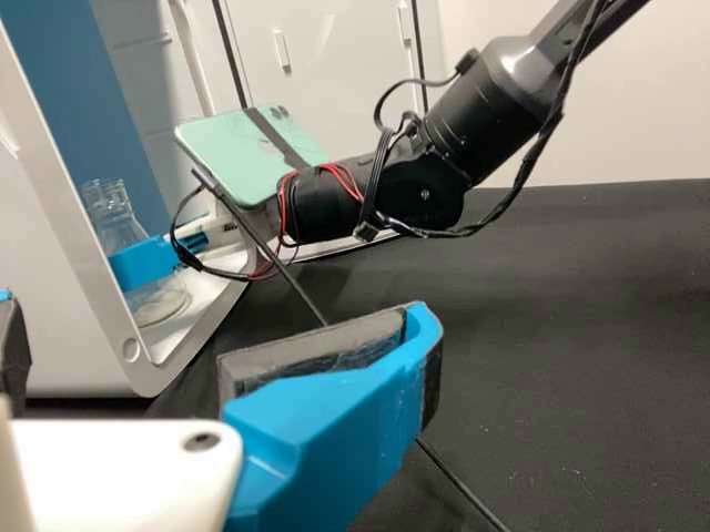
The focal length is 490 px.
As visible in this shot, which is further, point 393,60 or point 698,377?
point 393,60

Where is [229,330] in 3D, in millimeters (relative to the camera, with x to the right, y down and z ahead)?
(-125, 64, 505)

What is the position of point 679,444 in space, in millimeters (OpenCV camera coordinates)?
(189, 102, 291)

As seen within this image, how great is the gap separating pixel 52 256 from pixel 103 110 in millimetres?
228

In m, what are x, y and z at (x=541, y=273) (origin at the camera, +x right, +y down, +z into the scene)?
(0.187, 0.005, 0.492)

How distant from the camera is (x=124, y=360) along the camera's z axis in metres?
0.387

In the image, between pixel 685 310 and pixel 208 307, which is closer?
pixel 685 310

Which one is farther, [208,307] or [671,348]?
[208,307]

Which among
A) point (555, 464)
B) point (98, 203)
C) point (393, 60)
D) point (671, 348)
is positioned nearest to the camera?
point (555, 464)

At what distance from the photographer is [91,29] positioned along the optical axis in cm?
50.0

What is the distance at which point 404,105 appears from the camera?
23.64 inches

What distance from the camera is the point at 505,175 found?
2.411 ft

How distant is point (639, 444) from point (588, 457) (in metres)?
0.031

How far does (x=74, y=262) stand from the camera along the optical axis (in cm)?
35.1

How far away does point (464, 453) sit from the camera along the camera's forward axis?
1.026 feet

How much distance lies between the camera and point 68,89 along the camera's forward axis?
0.471m

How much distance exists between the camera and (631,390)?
335 millimetres

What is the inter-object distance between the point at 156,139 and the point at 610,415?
0.507 metres

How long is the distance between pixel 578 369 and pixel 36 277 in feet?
1.291

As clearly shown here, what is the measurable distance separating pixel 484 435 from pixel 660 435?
10.1 cm

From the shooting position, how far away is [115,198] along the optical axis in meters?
0.464

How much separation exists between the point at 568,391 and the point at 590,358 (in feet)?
0.137

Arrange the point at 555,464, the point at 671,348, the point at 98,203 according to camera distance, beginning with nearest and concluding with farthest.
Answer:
the point at 555,464, the point at 671,348, the point at 98,203
